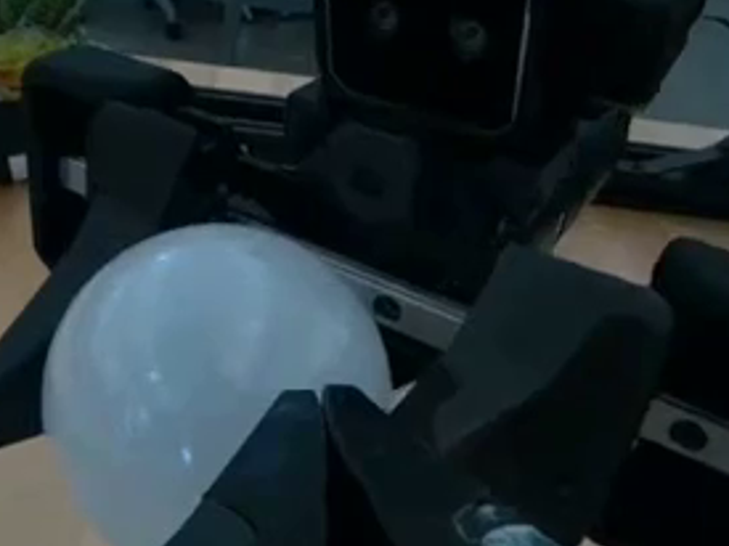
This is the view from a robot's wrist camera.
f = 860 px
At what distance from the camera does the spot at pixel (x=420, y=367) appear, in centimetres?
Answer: 19.8 cm
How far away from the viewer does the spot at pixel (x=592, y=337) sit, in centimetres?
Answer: 14.7 cm
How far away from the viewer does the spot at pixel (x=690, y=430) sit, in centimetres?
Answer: 16.4 cm
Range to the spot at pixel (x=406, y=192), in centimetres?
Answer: 19.3 cm
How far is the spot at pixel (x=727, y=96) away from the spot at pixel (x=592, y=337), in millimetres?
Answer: 3347 mm
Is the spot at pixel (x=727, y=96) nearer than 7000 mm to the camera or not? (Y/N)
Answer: Y
